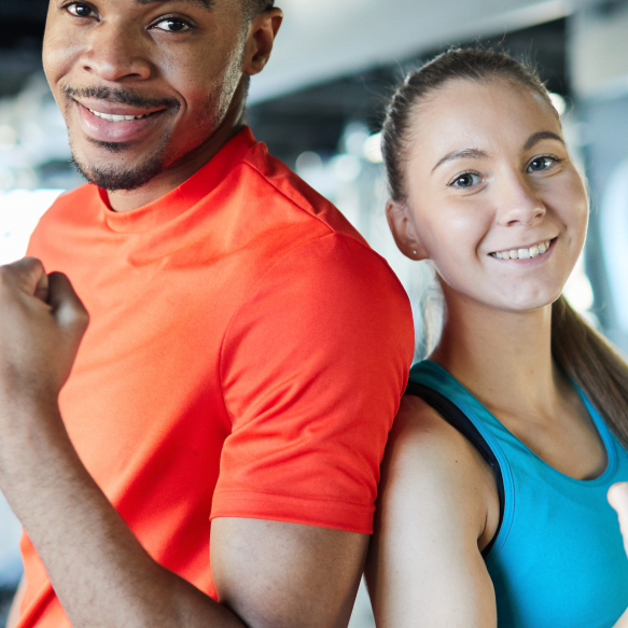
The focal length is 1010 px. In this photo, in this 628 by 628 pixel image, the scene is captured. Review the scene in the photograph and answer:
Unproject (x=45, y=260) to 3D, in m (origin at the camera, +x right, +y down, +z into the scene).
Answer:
(-0.32, -0.06, 1.20)

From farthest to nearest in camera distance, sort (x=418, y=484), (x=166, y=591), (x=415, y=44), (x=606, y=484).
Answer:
(x=415, y=44) → (x=606, y=484) → (x=418, y=484) → (x=166, y=591)

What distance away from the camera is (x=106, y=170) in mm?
1017

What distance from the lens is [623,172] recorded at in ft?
22.1

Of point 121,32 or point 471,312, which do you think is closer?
point 121,32

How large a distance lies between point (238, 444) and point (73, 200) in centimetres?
50

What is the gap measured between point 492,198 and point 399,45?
419 cm

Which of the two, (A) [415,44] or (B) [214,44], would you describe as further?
(A) [415,44]

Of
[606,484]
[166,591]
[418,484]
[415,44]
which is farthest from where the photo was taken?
[415,44]

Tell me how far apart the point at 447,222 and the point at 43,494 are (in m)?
0.54

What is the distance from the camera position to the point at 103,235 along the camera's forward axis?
1098 millimetres

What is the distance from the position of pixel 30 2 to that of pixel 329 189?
4.60 m

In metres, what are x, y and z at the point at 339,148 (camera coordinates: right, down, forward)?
(0.41, -2.68, 16.39)

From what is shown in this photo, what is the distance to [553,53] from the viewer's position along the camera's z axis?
10.5 metres

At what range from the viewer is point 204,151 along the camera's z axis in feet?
3.48

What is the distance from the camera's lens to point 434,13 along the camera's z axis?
14.9ft

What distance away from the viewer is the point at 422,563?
36.0 inches

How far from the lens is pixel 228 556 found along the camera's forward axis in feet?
2.66

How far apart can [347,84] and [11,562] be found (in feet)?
20.8

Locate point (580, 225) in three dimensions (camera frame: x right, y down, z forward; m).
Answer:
(0.30, -0.10, 1.15)

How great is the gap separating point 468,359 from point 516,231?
6.9 inches

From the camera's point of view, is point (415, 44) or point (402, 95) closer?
point (402, 95)

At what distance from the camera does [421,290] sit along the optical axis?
1373 millimetres
